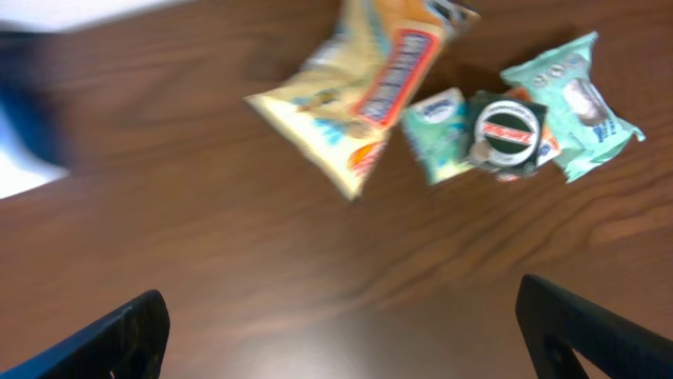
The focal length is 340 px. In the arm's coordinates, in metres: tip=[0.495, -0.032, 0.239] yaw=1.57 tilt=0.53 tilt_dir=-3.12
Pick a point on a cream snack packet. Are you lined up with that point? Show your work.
Cream snack packet: at (332, 110)
Spot straight below the gripper: (336, 248)
Offset right in the picture ≈ -0.004 m
Offset up in the picture ≈ 0.118 m
Picture right, in the arm's axes = (cos(yaw), sin(yaw)) = (cos(1.57), sin(1.57)) = (0.001, 1.000)
Picture up, in the arm's axes = (-sin(yaw), cos(yaw)) = (-1.000, 0.001)
Move = offset right * picture right + offset up * picture up = -0.004 * (0.001, 1.000) + 0.118 * (-1.000, 0.001) = (-0.118, -0.004) m
Goal = tip + move = (0.495, -0.032) + (-0.118, -0.004) = (0.377, -0.036) m
Distance to move = sqrt((-0.118)^2 + (-0.004)^2) = 0.118 m
Lined up (within 0.02 m)? 0.118 >= 0.02, so no
